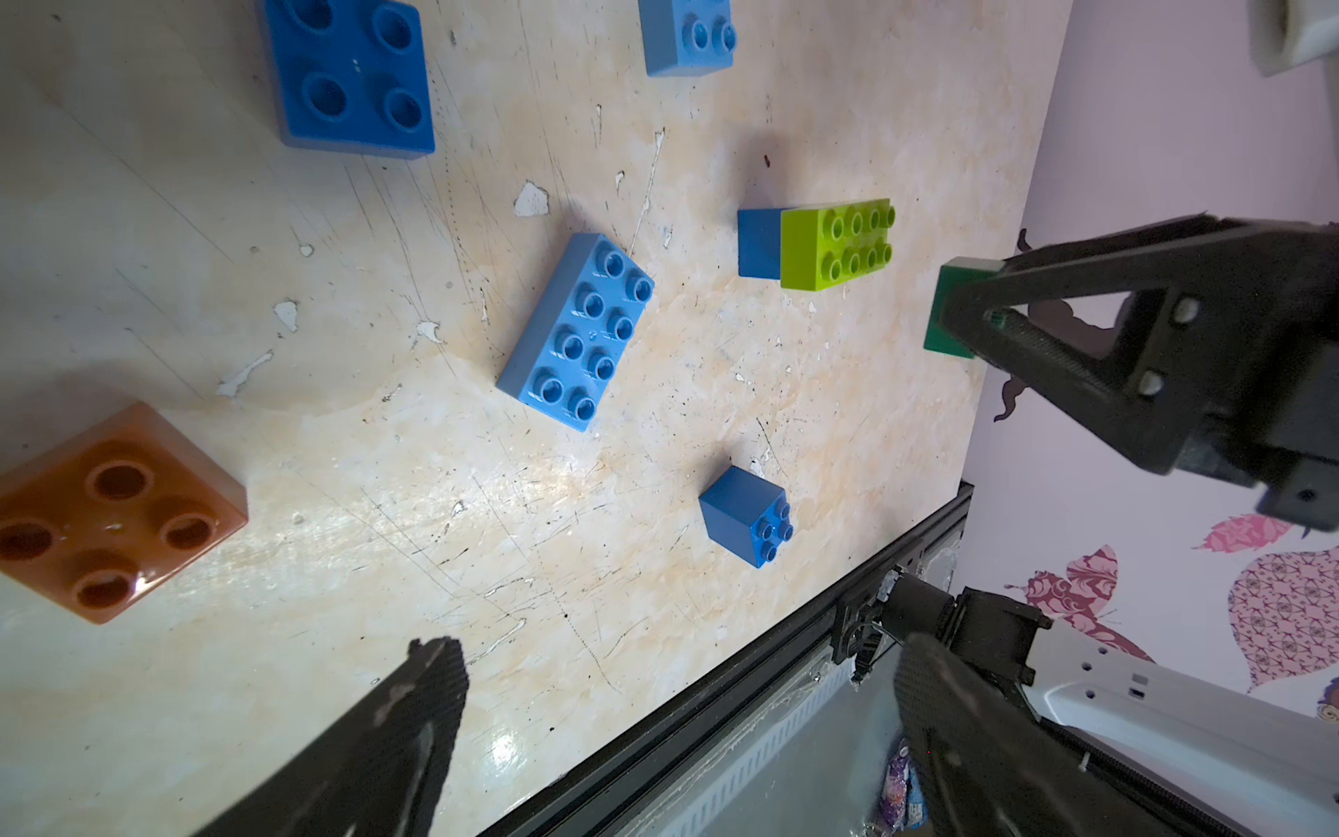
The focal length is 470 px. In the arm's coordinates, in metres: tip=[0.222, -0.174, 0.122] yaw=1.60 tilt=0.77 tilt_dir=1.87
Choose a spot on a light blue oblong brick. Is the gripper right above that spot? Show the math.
Light blue oblong brick: at (575, 333)
Going straight down, the gripper lands at: (471, 484)
Offset right in the picture ≈ 0.036 m
Offset up in the picture ≈ 0.051 m
Picture right, in the arm's axes = (cos(yaw), sin(yaw)) = (cos(1.60), sin(1.60)) = (-0.029, 1.000)
Picture up, in the arm's axes = (-sin(yaw), cos(yaw)) = (-1.000, -0.029)
Move = offset right × picture right + offset up × picture up = 0.036 × (-0.029, 1.000) + 0.051 × (-1.000, -0.029) = (-0.052, 0.035) m
Goal = tip + move = (0.222, -0.174) + (-0.052, 0.035) = (0.170, -0.139) m
Distance to move = √((-0.052)² + 0.035²) = 0.063 m
Lined up (within 0.02 m)? 0.063 ≥ 0.02, so no
